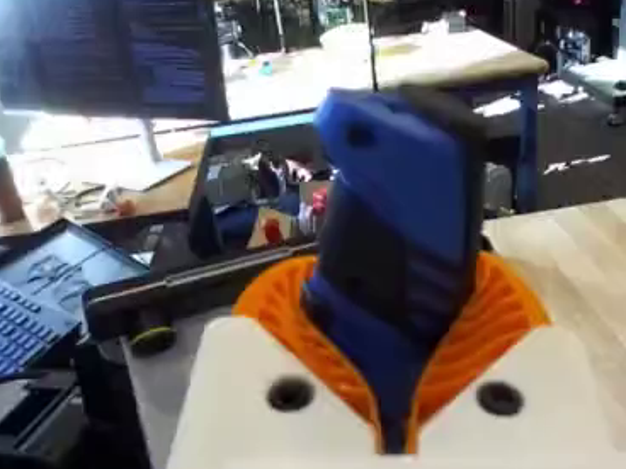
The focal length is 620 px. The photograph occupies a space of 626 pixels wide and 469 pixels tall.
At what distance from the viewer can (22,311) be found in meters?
0.836

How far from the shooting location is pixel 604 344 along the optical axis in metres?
0.682

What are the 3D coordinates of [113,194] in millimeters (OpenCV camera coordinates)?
(-438, -89, 1425)

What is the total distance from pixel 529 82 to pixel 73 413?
70.48 inches

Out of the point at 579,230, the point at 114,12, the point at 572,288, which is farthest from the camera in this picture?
the point at 114,12

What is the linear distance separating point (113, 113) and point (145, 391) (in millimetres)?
1226

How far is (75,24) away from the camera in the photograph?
4.368 ft

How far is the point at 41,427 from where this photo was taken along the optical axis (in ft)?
1.218

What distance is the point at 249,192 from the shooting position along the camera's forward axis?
2344 millimetres

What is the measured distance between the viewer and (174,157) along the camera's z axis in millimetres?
1595

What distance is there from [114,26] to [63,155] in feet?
1.643

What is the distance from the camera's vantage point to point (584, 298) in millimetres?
763

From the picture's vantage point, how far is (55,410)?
0.382 m

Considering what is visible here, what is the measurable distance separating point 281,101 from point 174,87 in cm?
51.0

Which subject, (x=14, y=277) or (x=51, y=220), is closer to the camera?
(x=14, y=277)

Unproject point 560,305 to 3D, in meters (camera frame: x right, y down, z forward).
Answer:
(0.311, 0.089, 0.758)

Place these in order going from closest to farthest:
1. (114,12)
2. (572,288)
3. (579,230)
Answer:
(572,288)
(579,230)
(114,12)

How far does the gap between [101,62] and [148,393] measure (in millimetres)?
1216

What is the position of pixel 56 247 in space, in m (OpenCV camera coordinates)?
(-0.397, 0.019, 1.019)

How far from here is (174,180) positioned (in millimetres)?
1479

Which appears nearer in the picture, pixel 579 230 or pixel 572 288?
pixel 572 288

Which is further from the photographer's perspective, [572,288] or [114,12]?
[114,12]

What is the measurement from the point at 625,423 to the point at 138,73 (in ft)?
3.754
